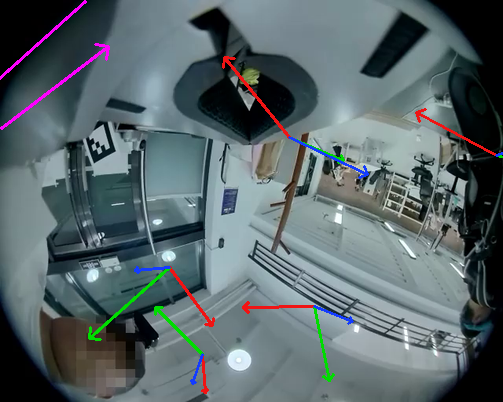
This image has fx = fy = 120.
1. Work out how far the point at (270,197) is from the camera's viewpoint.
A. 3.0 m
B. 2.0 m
A
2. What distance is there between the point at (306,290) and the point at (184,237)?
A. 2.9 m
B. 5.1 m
A
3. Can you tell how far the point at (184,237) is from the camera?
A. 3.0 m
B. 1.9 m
B
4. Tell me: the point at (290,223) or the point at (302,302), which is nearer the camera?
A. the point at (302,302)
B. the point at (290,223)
A
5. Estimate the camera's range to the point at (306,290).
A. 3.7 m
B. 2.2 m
B
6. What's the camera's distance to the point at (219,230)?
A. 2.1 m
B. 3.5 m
A
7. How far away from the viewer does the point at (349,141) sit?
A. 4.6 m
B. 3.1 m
B
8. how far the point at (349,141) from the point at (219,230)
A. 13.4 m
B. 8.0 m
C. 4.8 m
C
